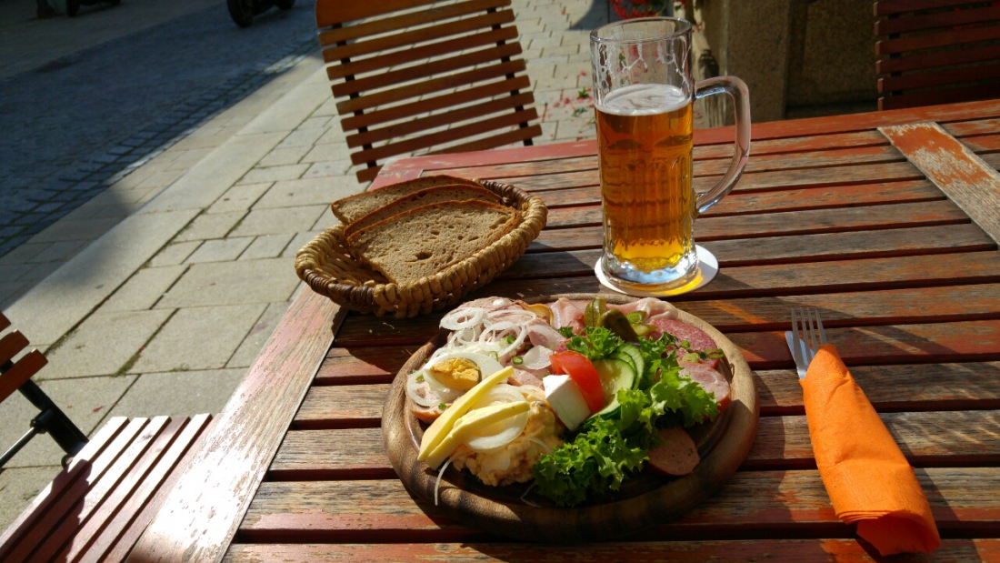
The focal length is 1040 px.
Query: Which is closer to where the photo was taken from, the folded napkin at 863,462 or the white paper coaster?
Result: folded napkin
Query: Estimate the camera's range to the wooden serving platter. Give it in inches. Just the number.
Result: 25.5
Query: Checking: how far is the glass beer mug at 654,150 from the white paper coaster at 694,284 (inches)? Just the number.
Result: 5.0
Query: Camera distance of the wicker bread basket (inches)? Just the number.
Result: 33.6
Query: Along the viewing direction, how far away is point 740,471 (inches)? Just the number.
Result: 27.0
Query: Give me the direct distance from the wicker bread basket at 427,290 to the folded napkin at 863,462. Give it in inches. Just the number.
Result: 14.4
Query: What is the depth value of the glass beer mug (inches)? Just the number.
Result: 33.0
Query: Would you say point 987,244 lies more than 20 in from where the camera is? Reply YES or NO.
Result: YES.
